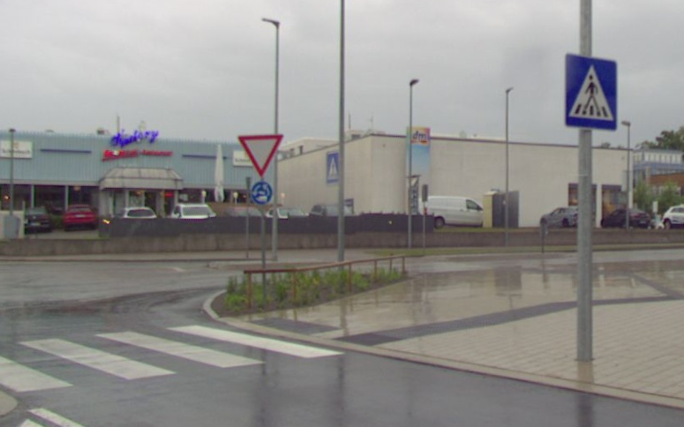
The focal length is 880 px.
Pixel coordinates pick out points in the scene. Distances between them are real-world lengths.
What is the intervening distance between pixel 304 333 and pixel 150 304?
3069cm

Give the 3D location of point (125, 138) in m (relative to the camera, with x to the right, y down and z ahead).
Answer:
(-14.08, -4.86, 60.86)

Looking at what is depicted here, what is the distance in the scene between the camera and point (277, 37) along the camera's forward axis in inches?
1226

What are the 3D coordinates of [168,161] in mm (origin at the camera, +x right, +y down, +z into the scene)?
(-11538, -3391, 61744)

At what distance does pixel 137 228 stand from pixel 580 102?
114 ft

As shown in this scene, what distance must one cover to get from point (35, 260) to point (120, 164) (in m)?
24.3

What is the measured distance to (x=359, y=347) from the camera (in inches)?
407

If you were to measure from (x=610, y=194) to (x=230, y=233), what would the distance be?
40.1 meters

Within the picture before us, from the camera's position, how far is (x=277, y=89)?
1223 inches

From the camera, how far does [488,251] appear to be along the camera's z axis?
39075 millimetres

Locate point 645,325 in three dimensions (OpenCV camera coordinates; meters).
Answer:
(3.79, 1.36, 10.64)

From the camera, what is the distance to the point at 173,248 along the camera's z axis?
41677mm

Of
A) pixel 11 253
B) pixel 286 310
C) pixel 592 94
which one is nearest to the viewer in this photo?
pixel 592 94

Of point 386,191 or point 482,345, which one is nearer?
point 482,345

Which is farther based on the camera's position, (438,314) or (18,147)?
(18,147)

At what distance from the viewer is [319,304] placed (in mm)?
15220

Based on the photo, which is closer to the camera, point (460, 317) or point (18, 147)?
point (460, 317)

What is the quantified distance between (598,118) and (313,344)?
444 centimetres

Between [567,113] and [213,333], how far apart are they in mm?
5786

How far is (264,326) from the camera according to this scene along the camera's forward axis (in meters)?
12.8

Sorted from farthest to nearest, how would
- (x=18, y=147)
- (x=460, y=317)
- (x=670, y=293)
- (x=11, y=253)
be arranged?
(x=18, y=147) → (x=11, y=253) → (x=670, y=293) → (x=460, y=317)

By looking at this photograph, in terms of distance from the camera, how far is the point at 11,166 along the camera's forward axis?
58.8 meters

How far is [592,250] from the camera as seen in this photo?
4203 cm
